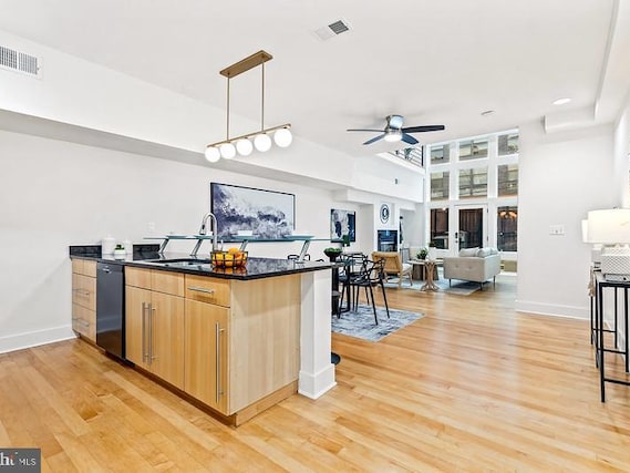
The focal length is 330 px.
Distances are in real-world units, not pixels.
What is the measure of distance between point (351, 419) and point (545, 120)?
4.81 meters

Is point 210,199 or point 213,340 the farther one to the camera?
point 210,199

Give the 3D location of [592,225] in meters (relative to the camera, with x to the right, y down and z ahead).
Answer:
(2.03, -0.08, 2.41)

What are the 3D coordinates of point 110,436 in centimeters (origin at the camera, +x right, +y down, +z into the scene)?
(-115, 112, 188)

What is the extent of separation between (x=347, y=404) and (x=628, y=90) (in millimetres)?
3991

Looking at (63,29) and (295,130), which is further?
(295,130)

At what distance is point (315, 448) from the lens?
1783 millimetres

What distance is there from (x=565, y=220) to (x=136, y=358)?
543 centimetres

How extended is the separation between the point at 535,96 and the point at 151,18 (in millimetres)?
4077

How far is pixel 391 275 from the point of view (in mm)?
7296

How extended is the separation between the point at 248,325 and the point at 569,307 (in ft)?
15.5

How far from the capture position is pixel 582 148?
4499mm

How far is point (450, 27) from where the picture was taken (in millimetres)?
2562

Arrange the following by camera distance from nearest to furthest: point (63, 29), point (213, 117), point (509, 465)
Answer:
point (509, 465) < point (63, 29) < point (213, 117)

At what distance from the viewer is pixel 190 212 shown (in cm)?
464

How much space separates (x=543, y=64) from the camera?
10.3 ft

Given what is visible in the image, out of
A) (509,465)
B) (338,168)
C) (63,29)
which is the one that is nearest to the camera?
(509,465)

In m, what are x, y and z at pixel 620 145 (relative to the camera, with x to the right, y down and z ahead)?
(3.48, -1.03, 3.75)

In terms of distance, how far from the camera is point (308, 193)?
22.2 ft

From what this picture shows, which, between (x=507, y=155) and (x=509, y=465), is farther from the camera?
(x=507, y=155)

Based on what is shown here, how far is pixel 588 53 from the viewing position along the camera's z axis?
2.93m

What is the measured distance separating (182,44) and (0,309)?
9.96 feet

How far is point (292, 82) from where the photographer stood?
353 cm
